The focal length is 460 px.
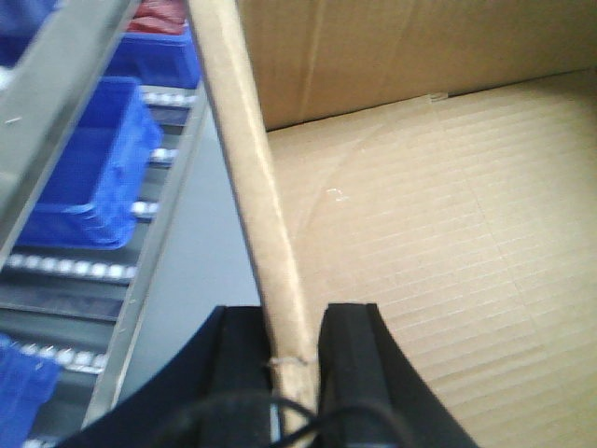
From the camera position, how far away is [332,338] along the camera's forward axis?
94 mm

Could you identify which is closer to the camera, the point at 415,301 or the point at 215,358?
the point at 215,358

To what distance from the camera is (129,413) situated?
0.072 metres

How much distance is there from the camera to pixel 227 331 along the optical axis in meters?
0.095

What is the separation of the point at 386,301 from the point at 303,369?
20.3 cm

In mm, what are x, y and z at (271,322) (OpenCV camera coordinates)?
(-3, 23, 90)

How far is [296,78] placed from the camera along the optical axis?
0.281m

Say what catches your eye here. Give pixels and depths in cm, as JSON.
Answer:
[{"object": "open box", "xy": [447, 215], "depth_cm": 30.7}]

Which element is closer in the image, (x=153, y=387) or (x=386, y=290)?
(x=153, y=387)

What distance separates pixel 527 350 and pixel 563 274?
0.181ft

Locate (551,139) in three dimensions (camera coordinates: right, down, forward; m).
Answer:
(0.188, -0.046, 0.335)

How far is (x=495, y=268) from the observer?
294 millimetres

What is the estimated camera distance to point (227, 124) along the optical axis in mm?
103

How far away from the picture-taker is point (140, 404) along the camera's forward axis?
0.074 metres

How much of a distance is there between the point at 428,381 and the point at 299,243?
10.8cm

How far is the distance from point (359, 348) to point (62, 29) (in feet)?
1.654

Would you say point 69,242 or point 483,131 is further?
point 69,242

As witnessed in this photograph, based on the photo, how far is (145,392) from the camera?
0.078 meters
